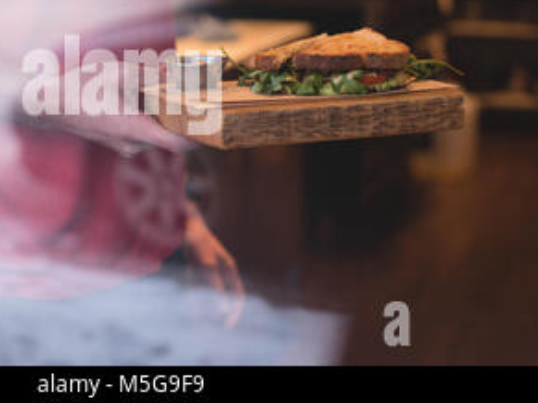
- The spot at pixel (24, 213) — depth? Reply in plain English.
- Somewhere near 1.40 m.
- What depth does the camera see the sandwich @ (337, 65) at? Reply in plain English.
- 1.30 m.
- Which sits in front relative to the camera, the toasted bread slice @ (354, 52) or the spot at pixel (32, 300)? Reply in plain English.
- The closer one is the toasted bread slice @ (354, 52).
- How far is the spot at pixel (87, 41) away from the spot at pixel (85, 128)? Reply in plain English.
- approx 0.09 m
